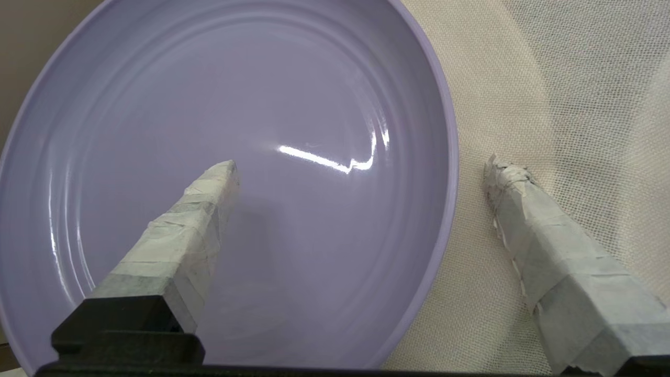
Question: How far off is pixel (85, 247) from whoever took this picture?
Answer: about 157 mm

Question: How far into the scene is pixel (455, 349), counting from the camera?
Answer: about 115 mm

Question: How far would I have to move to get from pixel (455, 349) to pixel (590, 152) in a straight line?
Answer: about 80 mm

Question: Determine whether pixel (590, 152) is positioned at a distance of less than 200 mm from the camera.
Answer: yes

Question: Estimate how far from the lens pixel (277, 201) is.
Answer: about 137 mm

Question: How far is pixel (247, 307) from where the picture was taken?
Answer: about 130 mm

